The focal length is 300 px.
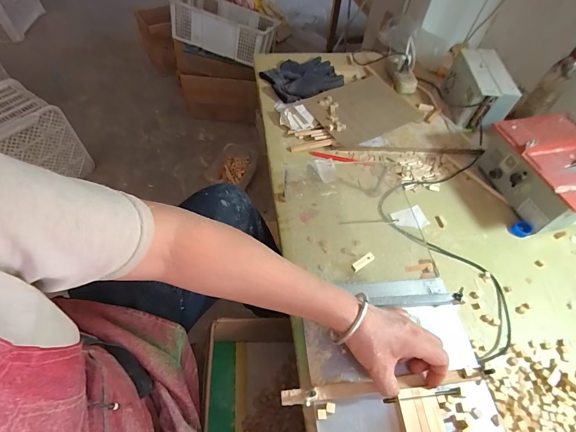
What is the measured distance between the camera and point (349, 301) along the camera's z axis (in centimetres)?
35.3

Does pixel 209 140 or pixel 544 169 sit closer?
pixel 544 169

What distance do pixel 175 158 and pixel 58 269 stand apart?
5.069 feet

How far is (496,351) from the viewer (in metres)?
0.50

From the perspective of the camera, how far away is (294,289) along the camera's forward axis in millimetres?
329

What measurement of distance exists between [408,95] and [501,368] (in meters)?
0.67

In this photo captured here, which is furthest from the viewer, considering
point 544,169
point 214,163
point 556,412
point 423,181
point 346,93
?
point 214,163

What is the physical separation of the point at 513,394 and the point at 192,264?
1.684ft

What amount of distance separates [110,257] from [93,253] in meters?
0.01

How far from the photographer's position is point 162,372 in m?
0.41

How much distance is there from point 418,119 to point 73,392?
2.819 feet

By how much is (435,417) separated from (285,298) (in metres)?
0.23

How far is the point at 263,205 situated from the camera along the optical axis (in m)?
1.40

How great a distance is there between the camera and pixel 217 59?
1.33 meters

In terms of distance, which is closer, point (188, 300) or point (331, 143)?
point (188, 300)

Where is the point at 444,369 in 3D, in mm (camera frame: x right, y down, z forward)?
(186, 183, 364)

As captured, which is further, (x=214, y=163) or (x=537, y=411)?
(x=214, y=163)

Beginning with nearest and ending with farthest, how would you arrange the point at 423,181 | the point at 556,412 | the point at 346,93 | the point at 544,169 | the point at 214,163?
the point at 556,412
the point at 544,169
the point at 423,181
the point at 346,93
the point at 214,163

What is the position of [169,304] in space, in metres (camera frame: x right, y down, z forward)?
(-0.180, 0.134, 0.459)

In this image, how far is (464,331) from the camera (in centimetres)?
51.8

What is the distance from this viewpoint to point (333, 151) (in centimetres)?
74.3

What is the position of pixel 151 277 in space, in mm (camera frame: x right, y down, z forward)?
(-143, 65, 319)

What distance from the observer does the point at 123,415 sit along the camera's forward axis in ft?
1.11
